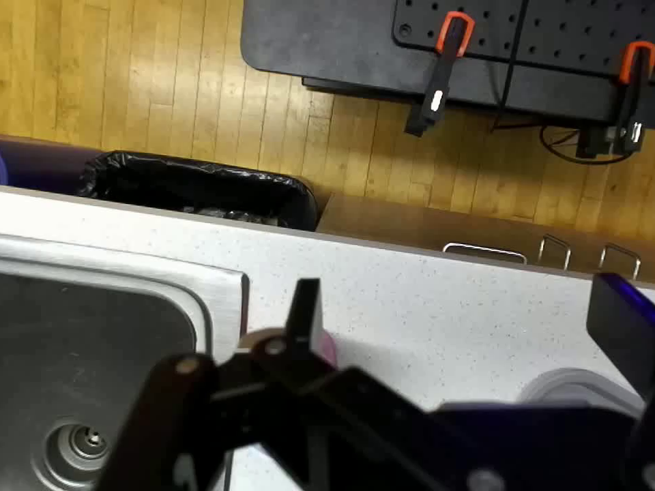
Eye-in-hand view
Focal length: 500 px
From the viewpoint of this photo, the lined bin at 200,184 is 85 cm away.
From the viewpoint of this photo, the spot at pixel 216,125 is 133 cm away.
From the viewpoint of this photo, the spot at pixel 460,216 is 123 cm away.
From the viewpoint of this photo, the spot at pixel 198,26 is 128 cm away.
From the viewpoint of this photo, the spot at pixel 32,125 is 136 cm away.
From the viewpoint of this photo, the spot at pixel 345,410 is 9 cm away.
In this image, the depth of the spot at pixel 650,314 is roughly 12 cm.
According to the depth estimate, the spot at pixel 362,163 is 133 cm from the camera.
